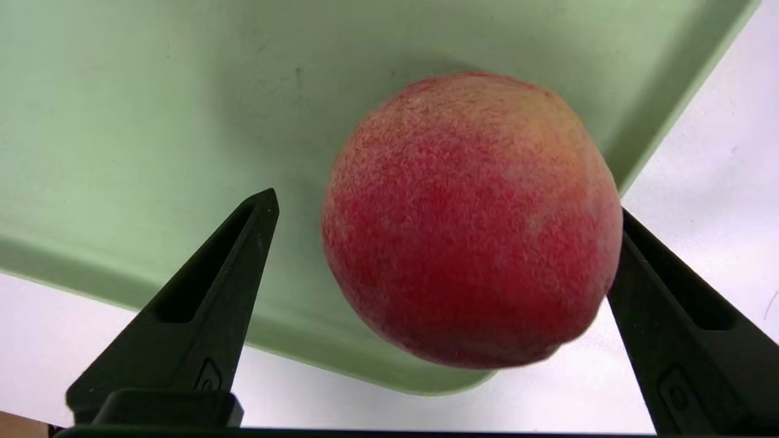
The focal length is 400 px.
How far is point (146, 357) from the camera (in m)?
0.065
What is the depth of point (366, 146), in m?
0.086
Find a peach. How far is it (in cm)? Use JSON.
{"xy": [468, 219], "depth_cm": 7.1}
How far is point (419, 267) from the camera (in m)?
0.074
